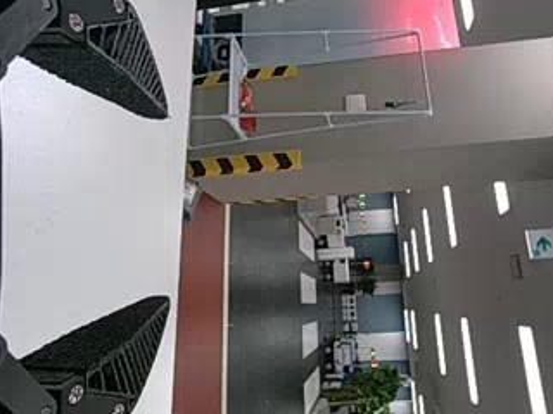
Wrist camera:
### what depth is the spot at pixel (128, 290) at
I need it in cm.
Depth: 56.1 centimetres.

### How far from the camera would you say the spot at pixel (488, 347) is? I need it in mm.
Somewhere near 4696 millimetres.

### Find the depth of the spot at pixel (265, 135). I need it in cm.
That's 230.9 centimetres.

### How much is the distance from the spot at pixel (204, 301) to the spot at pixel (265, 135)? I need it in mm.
~1305 millimetres

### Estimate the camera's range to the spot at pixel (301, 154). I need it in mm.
About 2332 millimetres from the camera.

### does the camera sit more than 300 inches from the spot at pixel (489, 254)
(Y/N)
N

